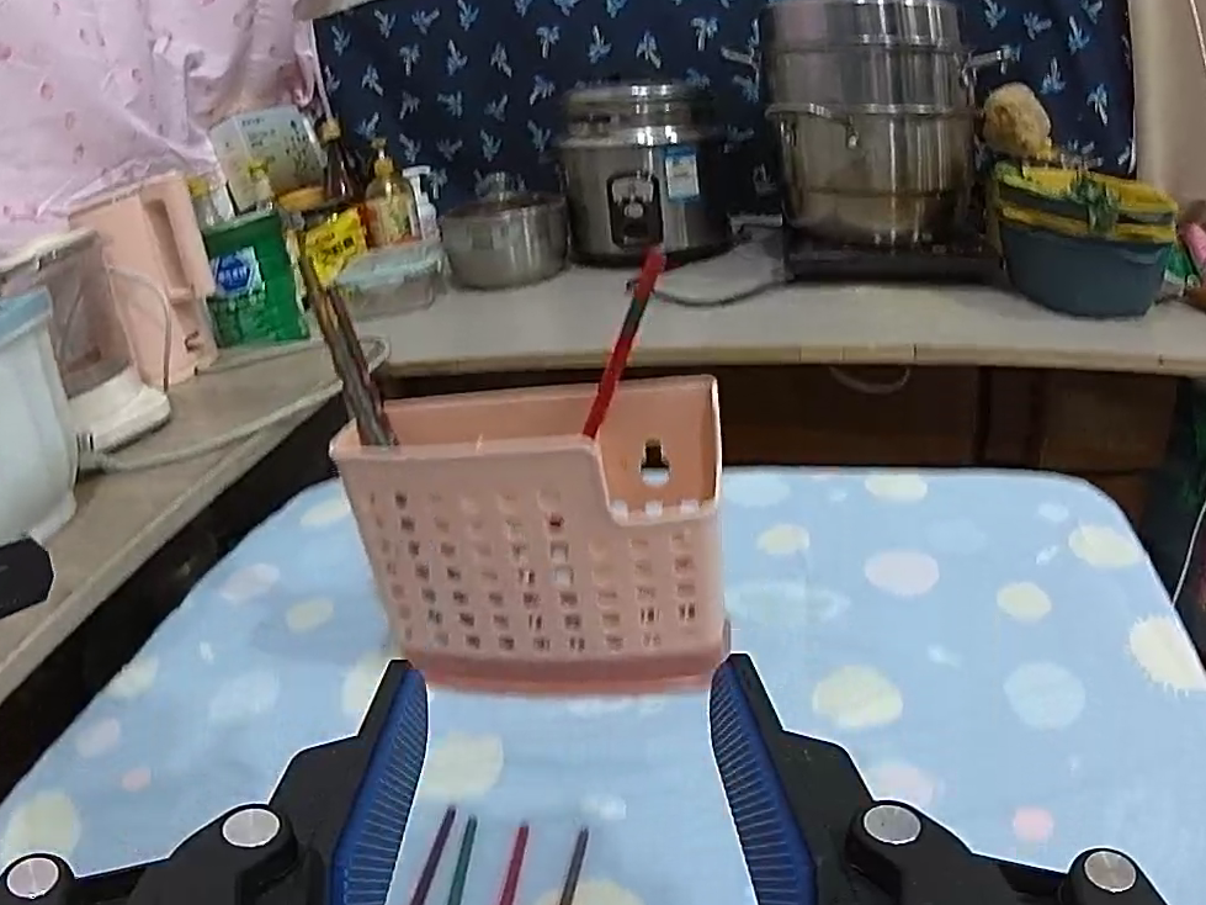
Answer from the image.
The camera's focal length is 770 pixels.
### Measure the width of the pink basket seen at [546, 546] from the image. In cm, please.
17.8 cm

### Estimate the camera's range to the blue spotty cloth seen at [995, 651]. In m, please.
0.361 m

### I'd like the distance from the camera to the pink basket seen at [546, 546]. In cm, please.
35.5 cm

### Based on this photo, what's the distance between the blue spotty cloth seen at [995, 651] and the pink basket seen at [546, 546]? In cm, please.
24.9 cm

